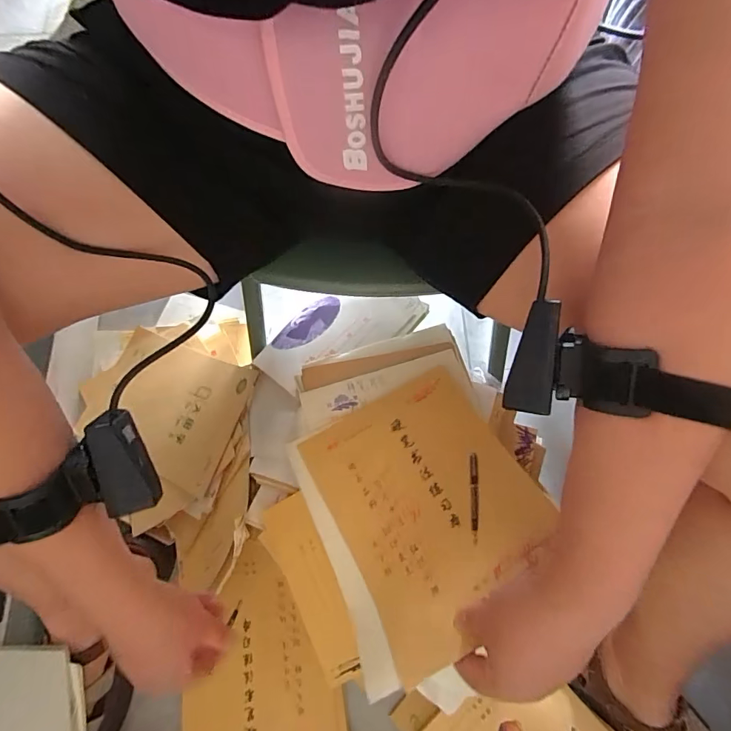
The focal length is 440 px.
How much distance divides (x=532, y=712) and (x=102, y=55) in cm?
78.6

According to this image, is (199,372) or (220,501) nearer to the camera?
(220,501)

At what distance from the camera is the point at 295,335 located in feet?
1.95

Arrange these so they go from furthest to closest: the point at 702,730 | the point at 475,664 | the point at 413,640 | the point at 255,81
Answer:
1. the point at 702,730
2. the point at 413,640
3. the point at 475,664
4. the point at 255,81

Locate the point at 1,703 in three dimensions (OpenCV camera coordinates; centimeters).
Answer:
(-38.8, 36.2, 47.7)

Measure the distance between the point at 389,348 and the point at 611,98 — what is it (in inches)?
12.63

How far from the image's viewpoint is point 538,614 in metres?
0.27

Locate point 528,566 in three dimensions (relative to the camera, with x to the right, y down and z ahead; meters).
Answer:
(0.136, 0.168, 0.361)

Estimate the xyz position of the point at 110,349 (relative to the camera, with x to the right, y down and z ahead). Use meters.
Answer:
(-0.403, -0.024, 0.721)

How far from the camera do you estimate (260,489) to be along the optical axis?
0.51 metres

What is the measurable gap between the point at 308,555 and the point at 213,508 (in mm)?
178

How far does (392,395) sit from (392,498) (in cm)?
11.4

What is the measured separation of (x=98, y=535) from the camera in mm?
321

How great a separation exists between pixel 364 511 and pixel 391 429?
0.09 meters

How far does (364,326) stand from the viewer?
1.888 ft

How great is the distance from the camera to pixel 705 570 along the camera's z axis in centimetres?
30.3

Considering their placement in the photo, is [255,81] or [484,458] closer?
[255,81]

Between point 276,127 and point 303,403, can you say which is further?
point 303,403

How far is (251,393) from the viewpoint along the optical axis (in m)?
0.61

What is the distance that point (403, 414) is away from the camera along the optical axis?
0.49m

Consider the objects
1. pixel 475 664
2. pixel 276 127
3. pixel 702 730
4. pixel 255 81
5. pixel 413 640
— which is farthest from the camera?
pixel 702 730

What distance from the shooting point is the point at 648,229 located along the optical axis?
0.21 metres

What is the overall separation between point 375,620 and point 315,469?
0.511 feet
